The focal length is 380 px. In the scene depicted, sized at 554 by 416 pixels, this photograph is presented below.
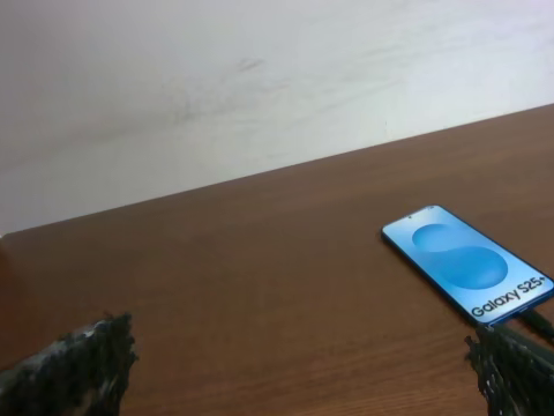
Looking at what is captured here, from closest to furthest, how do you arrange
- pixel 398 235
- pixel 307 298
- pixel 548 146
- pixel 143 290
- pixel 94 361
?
pixel 94 361 < pixel 307 298 < pixel 398 235 < pixel 143 290 < pixel 548 146

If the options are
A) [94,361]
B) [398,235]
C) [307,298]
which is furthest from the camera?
[398,235]

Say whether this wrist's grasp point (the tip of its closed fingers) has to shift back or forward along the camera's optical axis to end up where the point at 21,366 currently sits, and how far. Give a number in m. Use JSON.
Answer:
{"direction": "back", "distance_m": 0.020}

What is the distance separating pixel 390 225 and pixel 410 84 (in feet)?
0.918

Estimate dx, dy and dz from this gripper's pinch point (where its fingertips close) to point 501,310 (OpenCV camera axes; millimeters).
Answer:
(163, 44, 175)

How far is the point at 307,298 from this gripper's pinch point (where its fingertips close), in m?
0.263

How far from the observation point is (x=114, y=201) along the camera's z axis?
0.676 meters

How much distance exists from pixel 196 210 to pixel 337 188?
0.705ft

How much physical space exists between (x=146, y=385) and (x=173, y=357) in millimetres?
30

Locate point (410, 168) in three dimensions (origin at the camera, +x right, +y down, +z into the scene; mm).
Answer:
(188, -56, 515)

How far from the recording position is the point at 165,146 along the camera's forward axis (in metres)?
0.623

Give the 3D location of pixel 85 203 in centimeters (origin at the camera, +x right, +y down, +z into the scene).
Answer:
(-33.0, -0.7, 68.0)

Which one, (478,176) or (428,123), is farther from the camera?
(428,123)

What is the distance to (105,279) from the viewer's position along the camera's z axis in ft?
1.581

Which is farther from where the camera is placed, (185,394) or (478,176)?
(478,176)

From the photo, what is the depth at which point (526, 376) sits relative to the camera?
7.1 centimetres

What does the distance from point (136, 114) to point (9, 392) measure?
1.921 feet

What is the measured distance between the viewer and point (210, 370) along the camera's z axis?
31.2 centimetres

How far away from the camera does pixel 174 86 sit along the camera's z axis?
57.6cm

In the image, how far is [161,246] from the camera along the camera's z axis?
0.513 meters

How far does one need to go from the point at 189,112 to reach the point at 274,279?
0.329 metres

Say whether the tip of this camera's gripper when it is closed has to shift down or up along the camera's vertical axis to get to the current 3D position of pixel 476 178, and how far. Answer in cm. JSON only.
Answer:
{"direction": "up", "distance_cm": 7.1}

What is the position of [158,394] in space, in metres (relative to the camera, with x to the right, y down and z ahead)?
(-0.094, 0.149, 0.306)

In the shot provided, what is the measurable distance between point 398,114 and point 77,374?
0.588 m

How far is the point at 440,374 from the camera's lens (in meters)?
0.250

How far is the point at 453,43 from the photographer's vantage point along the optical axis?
0.532 meters
